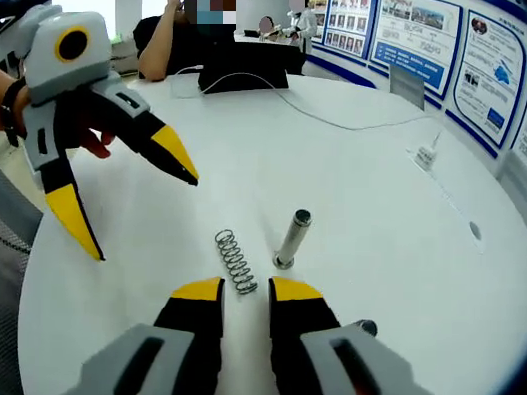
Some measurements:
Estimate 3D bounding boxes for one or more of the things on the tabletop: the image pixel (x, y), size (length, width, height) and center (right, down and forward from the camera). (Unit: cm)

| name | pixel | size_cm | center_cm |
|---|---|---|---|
| metal pin | [301, 221] | [1.2, 1.1, 5.8] | [1.9, 3.3, 14.2] |

